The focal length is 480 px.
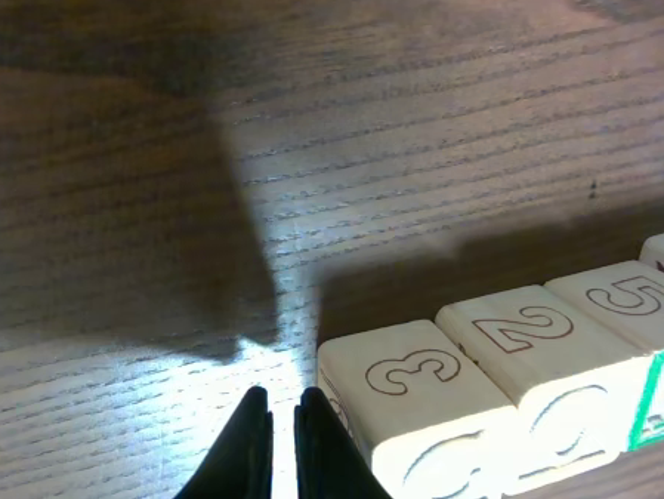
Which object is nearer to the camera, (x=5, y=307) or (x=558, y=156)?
(x=5, y=307)

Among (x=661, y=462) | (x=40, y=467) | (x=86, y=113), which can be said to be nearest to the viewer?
(x=86, y=113)

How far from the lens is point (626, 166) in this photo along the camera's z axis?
120mm

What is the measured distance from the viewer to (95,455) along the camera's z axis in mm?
100

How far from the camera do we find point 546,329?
108mm

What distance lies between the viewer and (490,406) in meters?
0.092

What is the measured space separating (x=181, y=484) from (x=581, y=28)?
13.2 cm

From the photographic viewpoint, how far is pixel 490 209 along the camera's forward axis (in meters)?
0.111

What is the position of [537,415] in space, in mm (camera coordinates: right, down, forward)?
(39, 32, 96)

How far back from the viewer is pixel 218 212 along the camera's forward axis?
0.088m

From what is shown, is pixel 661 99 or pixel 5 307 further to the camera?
pixel 661 99

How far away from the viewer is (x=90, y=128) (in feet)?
0.243

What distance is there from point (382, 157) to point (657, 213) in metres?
0.081

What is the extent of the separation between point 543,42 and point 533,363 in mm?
63

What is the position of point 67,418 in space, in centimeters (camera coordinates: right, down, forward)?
(-5.5, 3.5, 9.4)

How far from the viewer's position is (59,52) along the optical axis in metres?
0.068

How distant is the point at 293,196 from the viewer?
9.2 cm

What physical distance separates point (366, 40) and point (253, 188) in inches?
1.29

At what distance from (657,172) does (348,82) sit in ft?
0.279

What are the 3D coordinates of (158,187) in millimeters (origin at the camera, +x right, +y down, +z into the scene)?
(-31, -11, 82)

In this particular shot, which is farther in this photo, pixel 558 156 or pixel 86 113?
pixel 558 156

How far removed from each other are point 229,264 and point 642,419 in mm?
93

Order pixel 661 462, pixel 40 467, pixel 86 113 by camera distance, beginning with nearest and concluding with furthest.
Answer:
1. pixel 86 113
2. pixel 40 467
3. pixel 661 462
